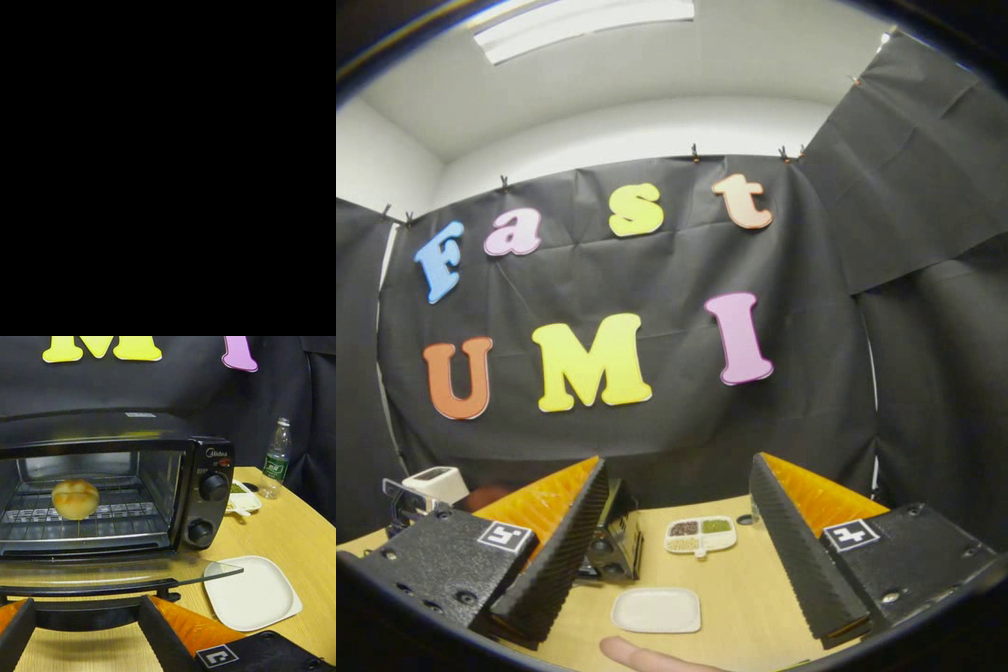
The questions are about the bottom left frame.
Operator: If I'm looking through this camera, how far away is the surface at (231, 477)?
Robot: 27.1 cm
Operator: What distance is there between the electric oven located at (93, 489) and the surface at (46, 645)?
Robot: 23.4 cm
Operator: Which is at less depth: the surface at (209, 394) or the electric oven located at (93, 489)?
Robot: the electric oven located at (93, 489)
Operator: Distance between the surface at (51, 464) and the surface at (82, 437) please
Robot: 22.9 cm
